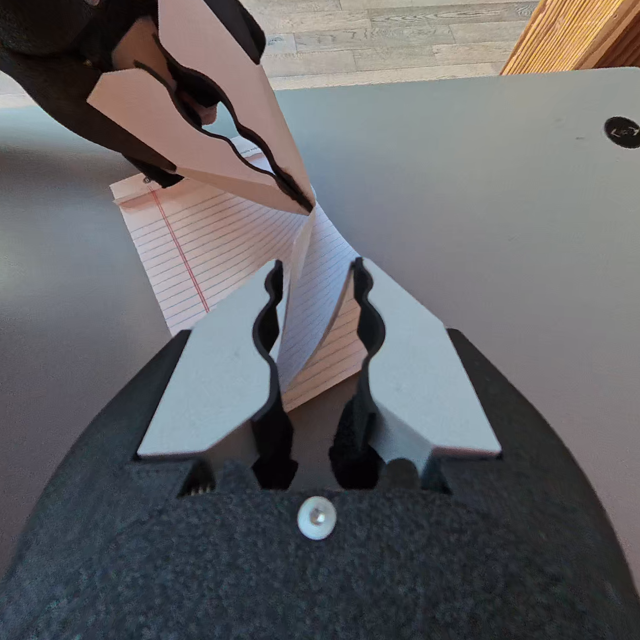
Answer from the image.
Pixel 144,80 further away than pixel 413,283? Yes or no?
No
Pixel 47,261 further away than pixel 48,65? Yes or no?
Yes
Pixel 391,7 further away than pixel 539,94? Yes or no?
Yes
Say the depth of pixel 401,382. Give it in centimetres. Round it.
That's 8 centimeters.
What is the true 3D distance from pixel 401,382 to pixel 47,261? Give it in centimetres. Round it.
Straight line: 25 centimeters.
